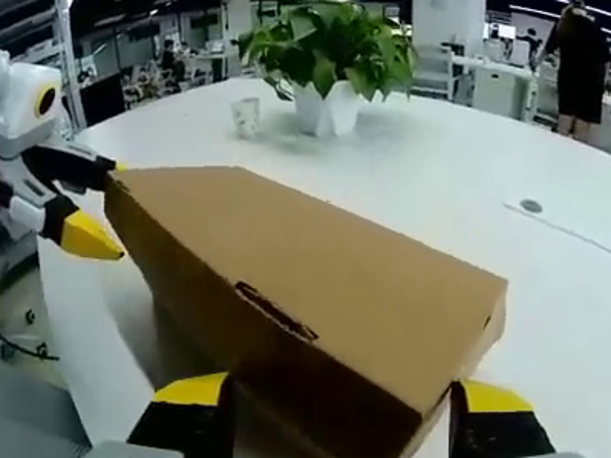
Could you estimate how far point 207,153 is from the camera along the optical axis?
67.4 cm

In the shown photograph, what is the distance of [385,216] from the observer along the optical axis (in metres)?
0.424

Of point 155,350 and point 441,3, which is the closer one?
point 155,350

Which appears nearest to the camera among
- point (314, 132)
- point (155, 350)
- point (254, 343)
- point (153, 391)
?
point (254, 343)

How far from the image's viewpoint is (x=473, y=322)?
11.0 cm

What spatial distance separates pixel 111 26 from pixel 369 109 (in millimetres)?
6585

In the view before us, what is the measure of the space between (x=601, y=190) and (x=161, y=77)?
19.414ft

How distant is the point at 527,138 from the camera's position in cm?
69.8

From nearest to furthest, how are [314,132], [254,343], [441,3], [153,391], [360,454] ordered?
[360,454], [254,343], [153,391], [314,132], [441,3]

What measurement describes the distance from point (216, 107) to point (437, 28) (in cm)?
494.0

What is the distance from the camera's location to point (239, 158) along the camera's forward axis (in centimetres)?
63.3

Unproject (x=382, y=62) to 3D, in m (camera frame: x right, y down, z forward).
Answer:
(0.142, -0.326, 0.558)

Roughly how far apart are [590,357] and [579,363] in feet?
0.057

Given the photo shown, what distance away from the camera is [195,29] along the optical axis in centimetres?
559.0

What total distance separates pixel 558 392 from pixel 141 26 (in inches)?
287.27

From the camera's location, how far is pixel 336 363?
8.4 centimetres

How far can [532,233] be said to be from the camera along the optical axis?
36.7 centimetres

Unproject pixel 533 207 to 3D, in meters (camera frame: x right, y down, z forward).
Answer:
(0.357, -0.034, 0.418)

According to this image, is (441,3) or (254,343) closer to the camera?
(254,343)

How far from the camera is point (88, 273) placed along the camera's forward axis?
0.369 m

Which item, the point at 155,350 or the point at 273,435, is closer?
the point at 273,435

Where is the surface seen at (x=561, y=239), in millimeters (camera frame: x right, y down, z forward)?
(353, 15, 348)

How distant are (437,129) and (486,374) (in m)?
0.670
